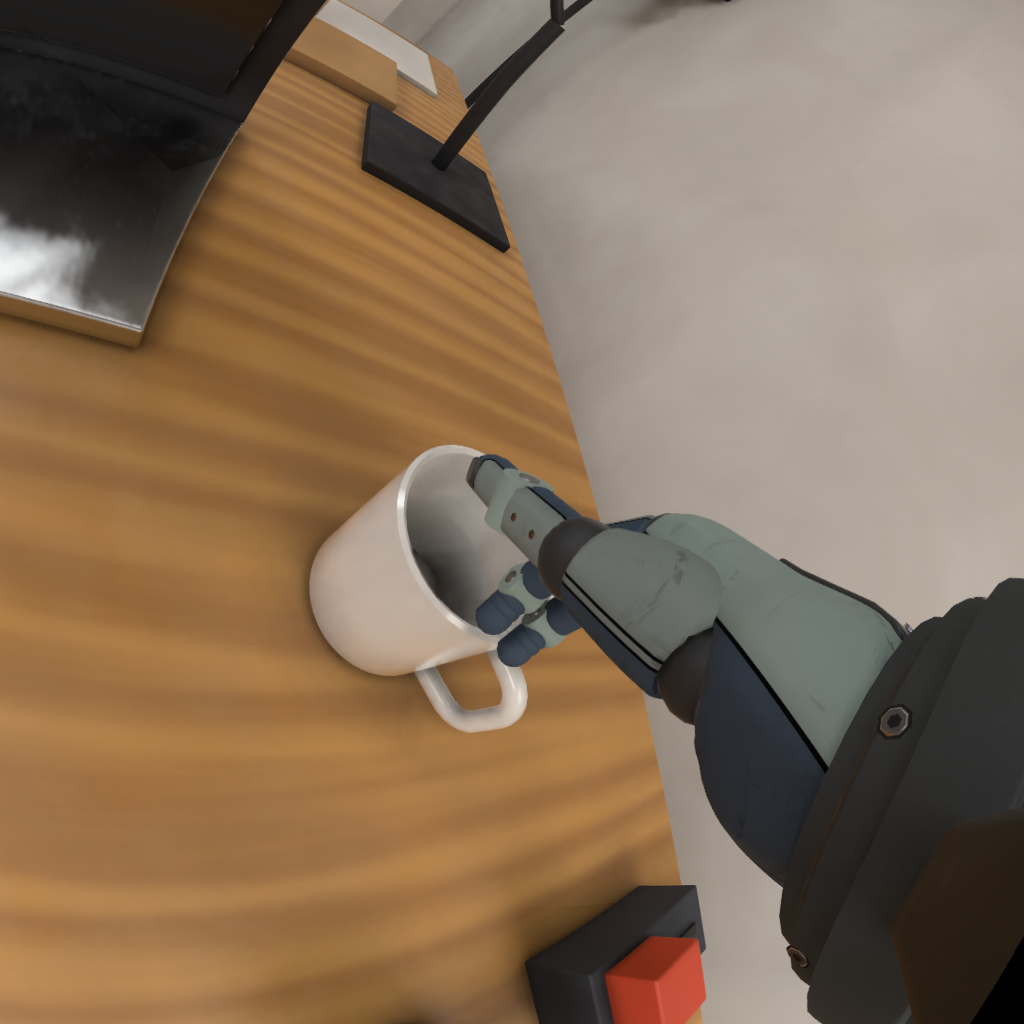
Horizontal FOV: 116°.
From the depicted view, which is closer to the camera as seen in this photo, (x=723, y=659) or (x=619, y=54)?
(x=723, y=659)

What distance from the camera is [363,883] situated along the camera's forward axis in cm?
18.4

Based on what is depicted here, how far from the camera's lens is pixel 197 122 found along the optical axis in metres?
0.270

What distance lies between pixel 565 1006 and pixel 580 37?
2157mm

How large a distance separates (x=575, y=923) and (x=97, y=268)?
484 mm

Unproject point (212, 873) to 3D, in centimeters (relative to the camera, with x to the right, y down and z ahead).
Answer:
(-12.2, 14.7, 14.2)

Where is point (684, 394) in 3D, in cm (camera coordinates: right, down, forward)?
(28.4, -19.3, 78.1)

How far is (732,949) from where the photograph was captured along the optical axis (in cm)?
51.7

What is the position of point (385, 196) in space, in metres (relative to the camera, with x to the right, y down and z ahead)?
(-0.134, -0.334, 0.450)

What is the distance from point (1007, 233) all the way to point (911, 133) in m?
0.264

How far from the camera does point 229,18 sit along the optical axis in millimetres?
210

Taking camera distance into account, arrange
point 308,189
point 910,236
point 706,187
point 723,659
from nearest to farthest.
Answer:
point 723,659
point 308,189
point 910,236
point 706,187

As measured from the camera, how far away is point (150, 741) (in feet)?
0.496

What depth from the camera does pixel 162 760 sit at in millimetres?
151

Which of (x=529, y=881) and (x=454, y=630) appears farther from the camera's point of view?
(x=529, y=881)

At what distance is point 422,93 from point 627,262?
53.7 cm

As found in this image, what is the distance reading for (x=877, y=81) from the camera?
519mm

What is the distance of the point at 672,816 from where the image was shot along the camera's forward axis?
657 millimetres

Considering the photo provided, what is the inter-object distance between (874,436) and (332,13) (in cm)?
125.9

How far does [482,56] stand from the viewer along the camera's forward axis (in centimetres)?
165.9

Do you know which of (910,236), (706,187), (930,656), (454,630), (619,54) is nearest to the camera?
(930,656)

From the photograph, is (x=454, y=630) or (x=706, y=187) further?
(x=706, y=187)

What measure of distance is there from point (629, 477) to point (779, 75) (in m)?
0.957
